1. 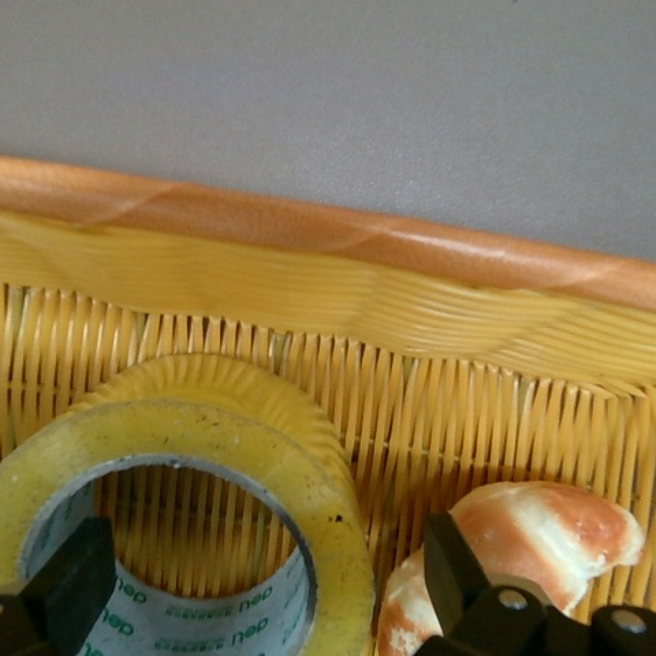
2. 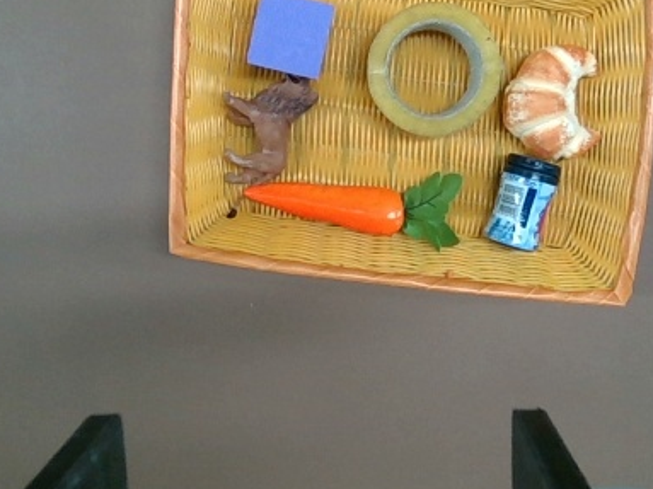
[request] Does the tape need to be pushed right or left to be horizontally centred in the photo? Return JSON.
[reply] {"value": "left"}
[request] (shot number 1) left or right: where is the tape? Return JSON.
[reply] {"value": "left"}
